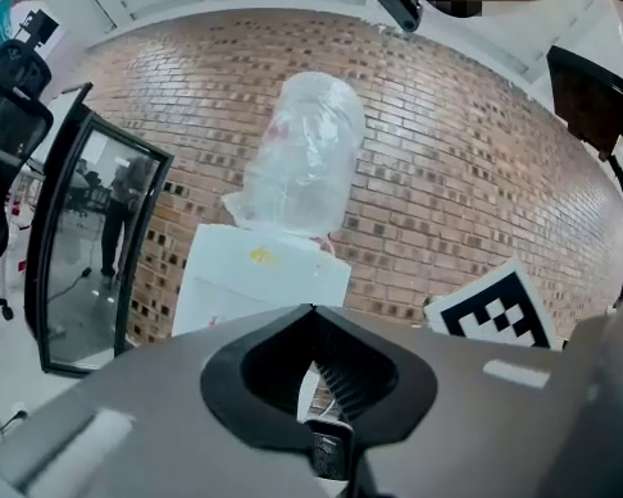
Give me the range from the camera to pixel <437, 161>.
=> 28.8 in
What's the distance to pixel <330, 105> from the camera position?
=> 14.4 in
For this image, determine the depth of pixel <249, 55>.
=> 28.8 in
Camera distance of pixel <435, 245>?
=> 28.8 in
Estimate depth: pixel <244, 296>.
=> 12.7 in
